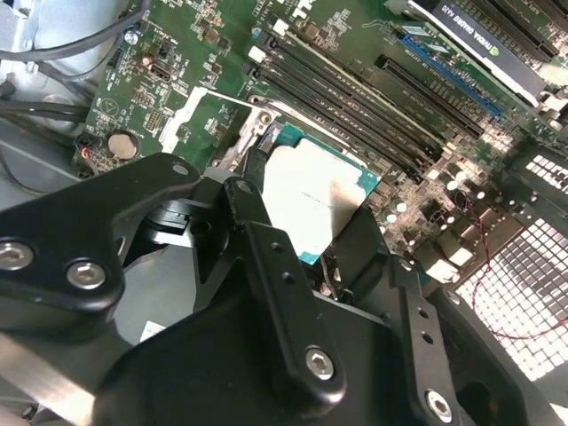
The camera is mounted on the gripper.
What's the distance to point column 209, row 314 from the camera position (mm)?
Roughly 71mm
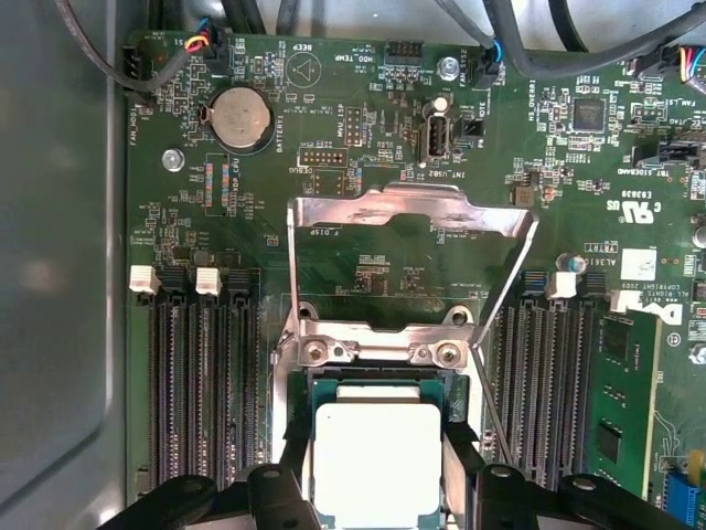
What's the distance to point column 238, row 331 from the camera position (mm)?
Roughly 156mm
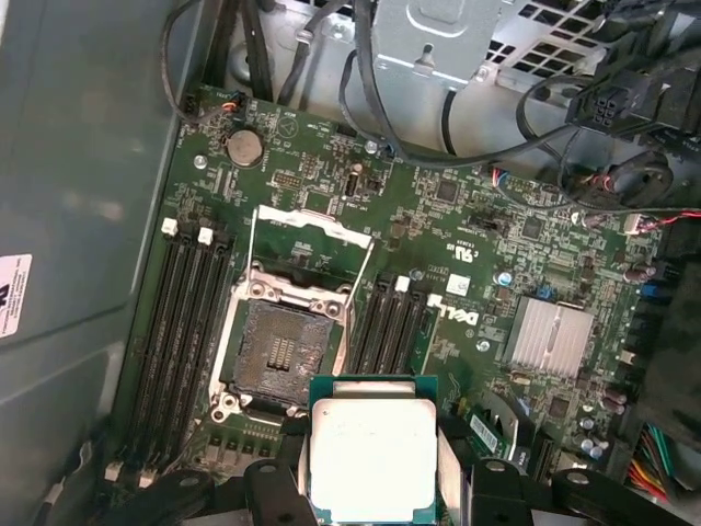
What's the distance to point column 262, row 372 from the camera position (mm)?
Roughly 267mm
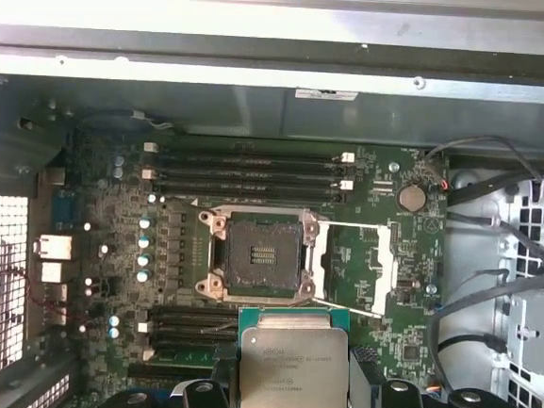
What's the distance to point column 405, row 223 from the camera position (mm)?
Roughly 298mm
